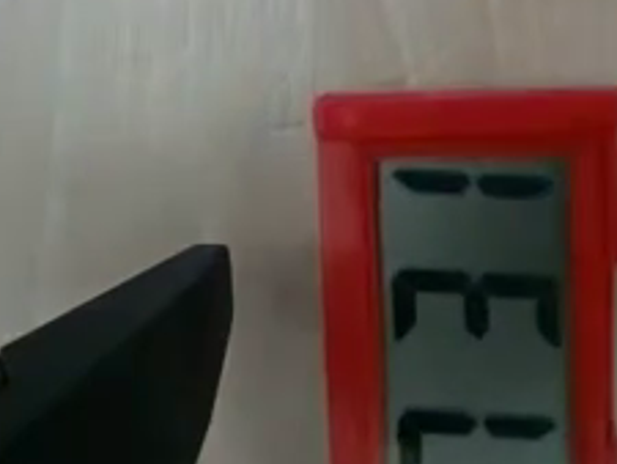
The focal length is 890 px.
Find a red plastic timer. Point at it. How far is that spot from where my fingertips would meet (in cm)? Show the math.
Where the fingertips would meet: pixel (485, 288), depth ~ 11.0 cm
Red plastic timer: pixel (464, 297), depth ~ 10.3 cm
Forward = object depth - fingertip depth = 10.3 - 11.0 = -0.7 cm
Right of the fingertips ~ -0.3 cm
Down from the fingertips ~ 0.0 cm
Straight-line distance = sqrt(forward**2 + right**2 + down**2) = sqrt((-0.7)**2 + (-0.3)**2 + 0.0**2) = 0.8 cm
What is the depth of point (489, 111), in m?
0.100
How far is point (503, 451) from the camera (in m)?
0.103
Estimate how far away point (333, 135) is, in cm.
10.2
